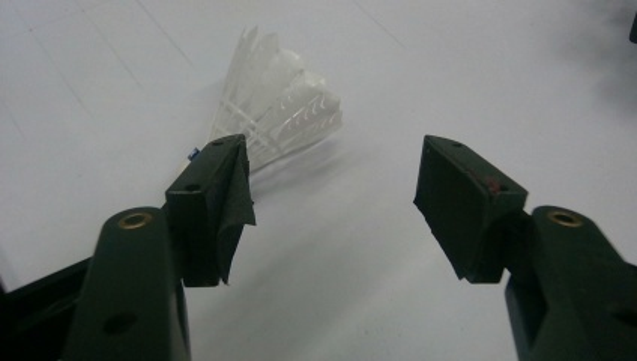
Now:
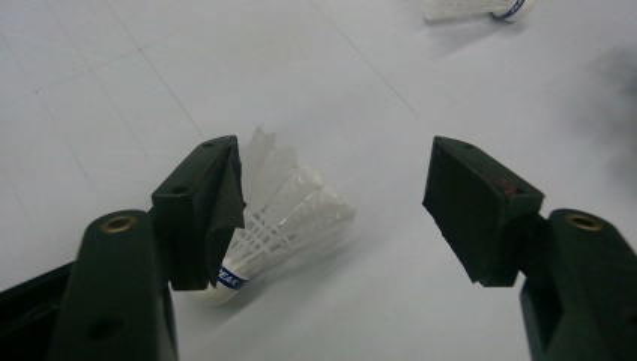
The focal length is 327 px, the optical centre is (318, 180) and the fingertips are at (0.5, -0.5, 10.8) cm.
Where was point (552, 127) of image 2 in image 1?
[538, 55]
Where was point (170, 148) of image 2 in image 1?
[162, 77]
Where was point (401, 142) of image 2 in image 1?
[388, 69]
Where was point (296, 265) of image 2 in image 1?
[286, 178]
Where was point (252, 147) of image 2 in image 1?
[237, 48]
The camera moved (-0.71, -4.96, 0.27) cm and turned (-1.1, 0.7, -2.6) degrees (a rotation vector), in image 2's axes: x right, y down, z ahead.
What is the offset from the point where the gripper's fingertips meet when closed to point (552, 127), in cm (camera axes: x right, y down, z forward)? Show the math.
Match in image 1: (538, 55)
Lens distortion: small
Corrected for the turn = (538, 55) rotated by (1.1, -0.7, 2.6) degrees = (539, 59)
Disparity in y = 59 - 127 = -68 px
Pixels from centre = 59 - 180 = -121 px
Depth = (focal length * move down - pixels from centre * move ahead) / disparity = (327 * (-4.96) - (-121) * 0.27) / (-68) = (-1621.92 - (-32.67)) / (-68) = -1589.25 / (-68) = 23.4 cm
Right of the camera ~ 16.9 cm
Down from the camera ~ -3.9 cm
Offset = (right, down, depth) - fingertips = (16.9, -3.9, 23.4) - (0.5, -0.5, 10.8) = (16.4, -3.4, 12.6) cm
Would closing now pinch that exact spot? no
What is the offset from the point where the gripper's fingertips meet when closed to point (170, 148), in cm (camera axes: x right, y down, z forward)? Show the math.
Match in image 1: (162, 77)
Lens distortion: small
Corrected for the turn = (162, 77) rotated by (1.1, -0.7, 2.6) degrees = (161, 62)
Disparity in y = 62 - 148 = -86 px
Pixels from centre = 62 - 180 = -118 px
Depth = (focal length * move down - pixels from centre * move ahead) / disparity = (327 * (-4.96) - (-118) * 0.27) / (-86) = (-1621.92 - (-31.86)) / (-86) = -1590.06 / (-86) = 18.5 cm
Right of the camera = (x - centre x) * depth / focal length = (170 - 318) * 18.5 / 327 = -8.4 cm
Down from the camera = (y - centre y) * depth / focal length = (148 - 180) * 18.5 / 327 = -1.8 cm
Offset = (right, down, depth) - fingertips = (-8.4, -1.8, 18.5) - (0.5, -0.5, 10.8) = (-8.9, -1.3, 7.7) cm
Would closing now pinch that exact spot? no
